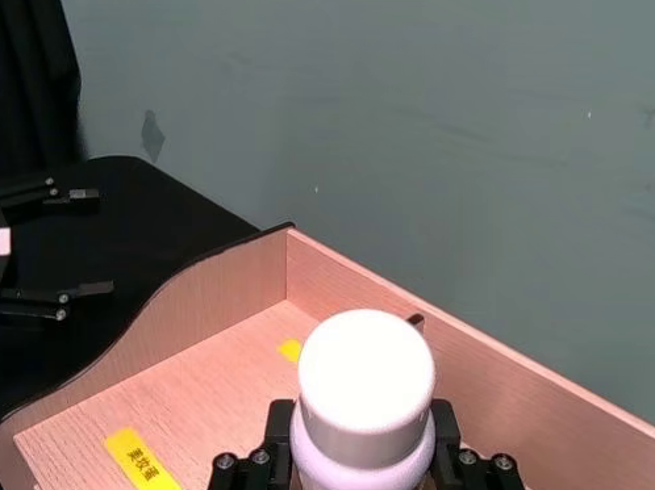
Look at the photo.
> What depth would a depth sensor at the camera report for the spot at x=583, y=54?
roughly 0.309 m
> What's the range from the camera to the spot at x=460, y=226?
roughly 0.414 m
> Please tell me the depth of the spot at x=543, y=118 as seen from the camera.
roughly 0.339 m
